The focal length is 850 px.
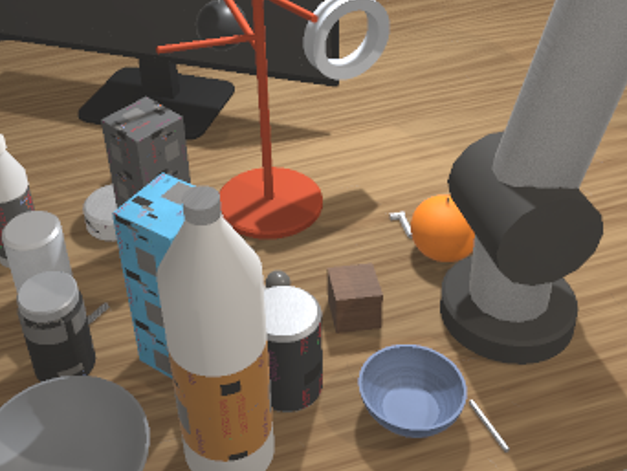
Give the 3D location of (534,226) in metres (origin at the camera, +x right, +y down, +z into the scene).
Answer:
(0.203, -0.011, 0.828)

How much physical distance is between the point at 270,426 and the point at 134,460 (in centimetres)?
13.3

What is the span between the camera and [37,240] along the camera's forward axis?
907 mm

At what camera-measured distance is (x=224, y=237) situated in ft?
2.210

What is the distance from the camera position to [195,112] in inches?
51.18

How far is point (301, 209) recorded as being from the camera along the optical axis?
111.4cm

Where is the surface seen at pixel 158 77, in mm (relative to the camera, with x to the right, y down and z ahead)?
(-246, -249, 1313)

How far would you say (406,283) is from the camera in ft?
3.391

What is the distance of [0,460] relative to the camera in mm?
819

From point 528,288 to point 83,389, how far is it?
46.2 cm

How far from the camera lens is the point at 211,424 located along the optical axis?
771mm

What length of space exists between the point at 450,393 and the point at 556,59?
345 mm

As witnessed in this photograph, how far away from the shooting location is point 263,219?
3.611 ft

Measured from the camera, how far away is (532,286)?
91.0cm

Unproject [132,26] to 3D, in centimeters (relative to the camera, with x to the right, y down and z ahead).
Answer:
(-27.6, -31.8, 125.0)
